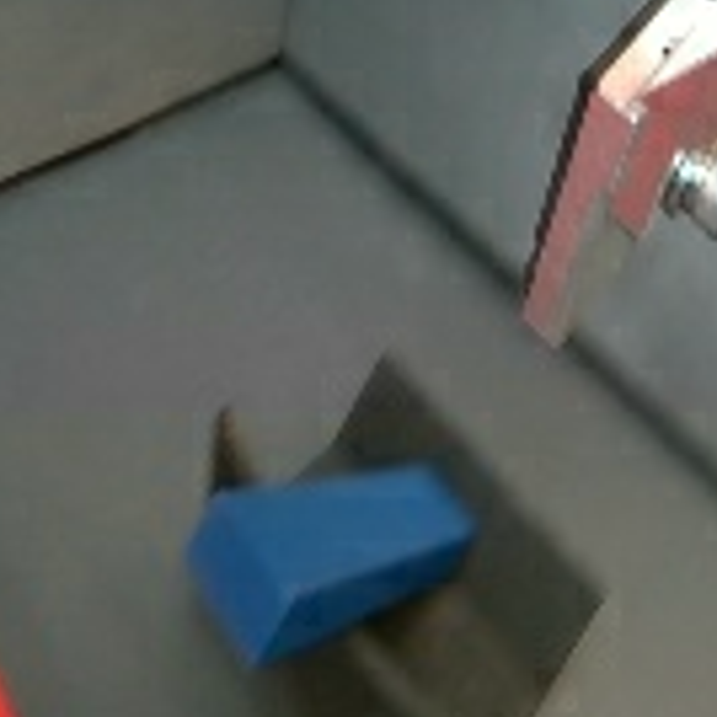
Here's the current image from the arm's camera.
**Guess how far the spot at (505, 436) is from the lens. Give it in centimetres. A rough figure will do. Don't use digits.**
forty-three centimetres

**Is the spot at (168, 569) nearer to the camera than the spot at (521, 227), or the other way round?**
the spot at (168, 569)

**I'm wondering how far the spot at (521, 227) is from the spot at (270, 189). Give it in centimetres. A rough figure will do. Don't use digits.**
fifteen centimetres

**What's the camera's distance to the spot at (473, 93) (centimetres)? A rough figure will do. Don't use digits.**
fifty centimetres

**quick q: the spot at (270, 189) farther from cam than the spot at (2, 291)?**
yes

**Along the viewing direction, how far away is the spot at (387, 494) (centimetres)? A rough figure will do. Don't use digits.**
thirty-two centimetres

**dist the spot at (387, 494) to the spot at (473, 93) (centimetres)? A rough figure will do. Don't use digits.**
twenty-five centimetres

